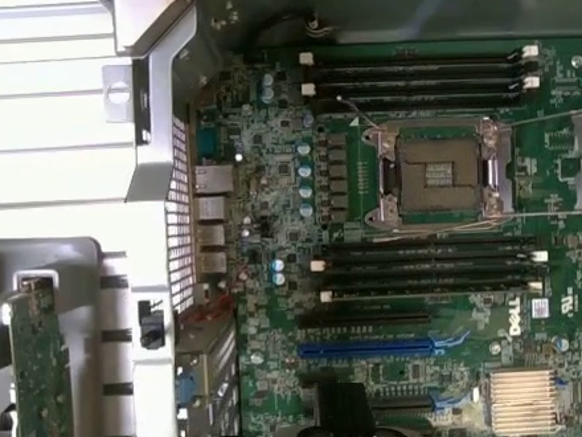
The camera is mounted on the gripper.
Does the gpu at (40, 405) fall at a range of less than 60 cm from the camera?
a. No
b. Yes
b.
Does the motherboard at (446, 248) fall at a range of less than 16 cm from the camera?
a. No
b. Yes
a.
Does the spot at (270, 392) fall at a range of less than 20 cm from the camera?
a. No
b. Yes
a.
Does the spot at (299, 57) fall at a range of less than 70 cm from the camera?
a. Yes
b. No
a.
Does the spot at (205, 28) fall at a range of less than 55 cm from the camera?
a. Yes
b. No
a.
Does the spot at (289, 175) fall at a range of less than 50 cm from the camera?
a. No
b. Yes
b.
